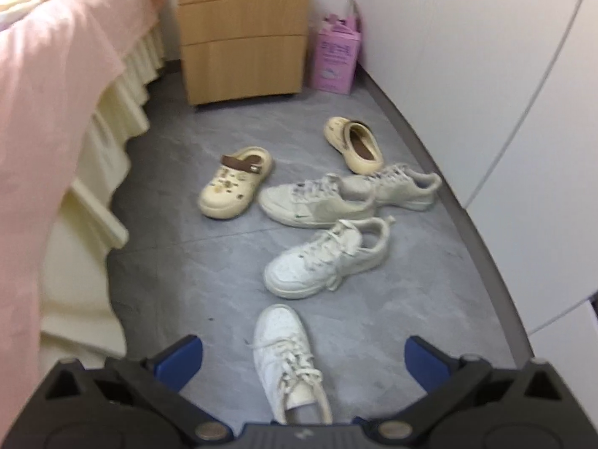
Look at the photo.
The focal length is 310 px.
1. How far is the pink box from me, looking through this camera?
96 cm
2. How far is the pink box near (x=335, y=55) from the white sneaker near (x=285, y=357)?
104 cm
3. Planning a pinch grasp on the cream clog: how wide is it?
12 cm
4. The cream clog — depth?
72 cm
